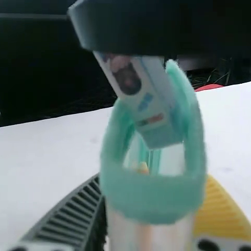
**Question:** Tell me if the teal pouch at pixel x=149, y=196 is beyond 1 inch from the camera. True or false?
**Answer:** true

**Question:** Order the box at pixel x=141, y=100 and the spot at x=40, y=214 by distance to the camera: which is closest?
**Answer:** It looks like the box at pixel x=141, y=100 is nearer.

**Question:** How far is the box at pixel x=141, y=100 to the teal pouch at pixel x=149, y=196?
**Answer:** Estimated: 1.4 inches.

**Question:** How far off is the spot at x=201, y=93 from whoever took this picture?
**Answer:** Close to 22.4 inches.

**Question:** how about the spot at x=65, y=122, is it farther than 11 inches from the camera
True or false?
**Answer:** true

**Question:** Not the pixel distance, the real one: how far is the spot at x=229, y=138 from the spot at x=50, y=127?
**Answer:** About 13.3 inches apart.

**Question:** Determine whether the spot at x=26, y=38 is positioned at a distance of less than 10 inches from the camera. True or false?
**Answer:** false

**Question:** Is the spot at x=50, y=127 in excess of 10 inches from the lens? True or false?
**Answer:** true

